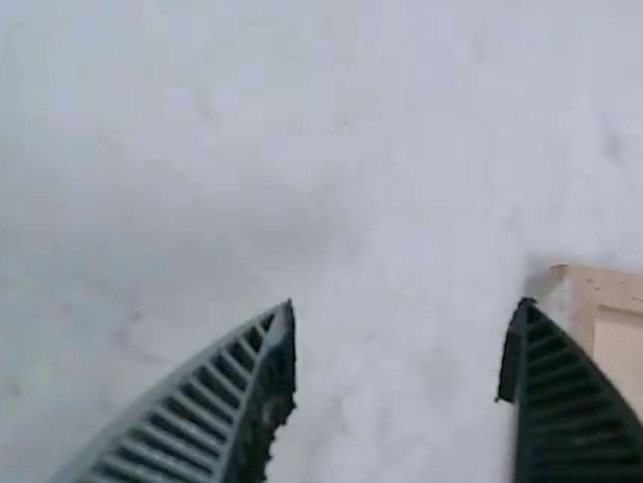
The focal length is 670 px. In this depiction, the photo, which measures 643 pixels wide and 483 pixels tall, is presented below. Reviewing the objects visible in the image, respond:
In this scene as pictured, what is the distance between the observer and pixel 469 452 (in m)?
0.168

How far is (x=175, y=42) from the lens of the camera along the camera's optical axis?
177 millimetres

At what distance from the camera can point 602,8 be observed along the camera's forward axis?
19.3cm

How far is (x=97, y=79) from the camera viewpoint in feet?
0.568

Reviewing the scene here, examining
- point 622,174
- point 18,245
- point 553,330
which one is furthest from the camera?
point 622,174

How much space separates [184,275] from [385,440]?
0.064m

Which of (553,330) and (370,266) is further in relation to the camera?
(370,266)

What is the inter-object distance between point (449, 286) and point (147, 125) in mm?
88

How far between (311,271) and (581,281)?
0.071 metres

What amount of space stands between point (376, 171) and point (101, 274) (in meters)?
0.074

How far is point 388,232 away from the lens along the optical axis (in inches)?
6.89

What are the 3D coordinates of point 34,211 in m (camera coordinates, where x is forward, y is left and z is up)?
(0.166, 0.070, 0.007)

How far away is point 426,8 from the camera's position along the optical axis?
0.613 ft

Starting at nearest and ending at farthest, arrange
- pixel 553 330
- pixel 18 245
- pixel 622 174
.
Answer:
pixel 553 330 → pixel 18 245 → pixel 622 174

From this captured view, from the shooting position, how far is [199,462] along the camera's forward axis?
9.2 cm

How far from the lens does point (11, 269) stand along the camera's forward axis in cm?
16.3

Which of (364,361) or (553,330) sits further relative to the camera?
(364,361)

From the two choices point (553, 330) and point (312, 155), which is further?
point (312, 155)

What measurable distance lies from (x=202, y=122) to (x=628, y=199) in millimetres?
118

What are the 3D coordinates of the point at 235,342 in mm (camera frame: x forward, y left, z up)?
(113, 14, -17)

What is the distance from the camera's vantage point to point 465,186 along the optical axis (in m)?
0.179

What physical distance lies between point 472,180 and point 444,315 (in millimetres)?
37

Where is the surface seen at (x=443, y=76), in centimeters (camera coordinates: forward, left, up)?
(18.4, -3.4, 4.6)
